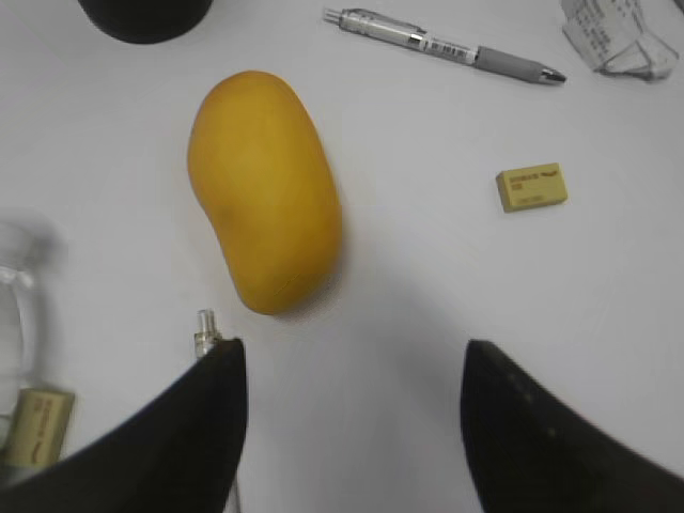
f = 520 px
### how much sideways and how much vertical for the gripper to target the yellow eraser @ (528,187)
(Unit: cm)
That's 9 cm to the right and 0 cm up.

### how much sideways and how much vertical for the gripper to target the bottle @ (129,20)
(Unit: cm)
That's 12 cm to the left and 8 cm up.

### how much sideways and how much vertical for the gripper to target the mango
(Unit: cm)
That's 4 cm to the left and 2 cm up.

### how much sideways and how much vertical for the gripper to target the pen
(Unit: cm)
That's 1 cm to the right and 8 cm up.

### How far is the bottle @ (129,20) in front of your fingers, counting only the direction they point in cm?
21 cm along the approach axis.

### Is the mango beyond where the jaws end up after a 9.3 cm advance along their pointing direction? Answer yes or no.
yes

